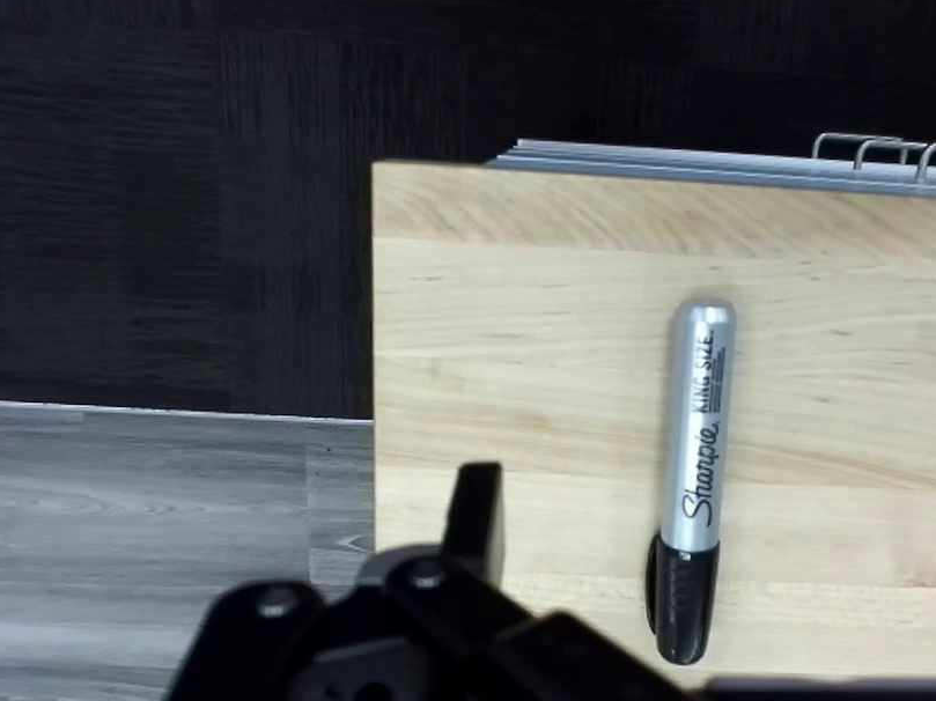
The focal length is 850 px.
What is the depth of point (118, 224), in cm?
109.6
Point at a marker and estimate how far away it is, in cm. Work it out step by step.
Position in the image: (695, 423)
Endpoints: (672, 661), (709, 300)
Size in the image = sqrt((709 - 672)**2 + (661 - 300)**2) = 363 px
True size ~ 13.7 cm
Distance from the camera = focal length * true size / size in the image = 850 * 13.7 / 363 = 32.1 cm
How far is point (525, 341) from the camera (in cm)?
30.3
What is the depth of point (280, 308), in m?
1.144
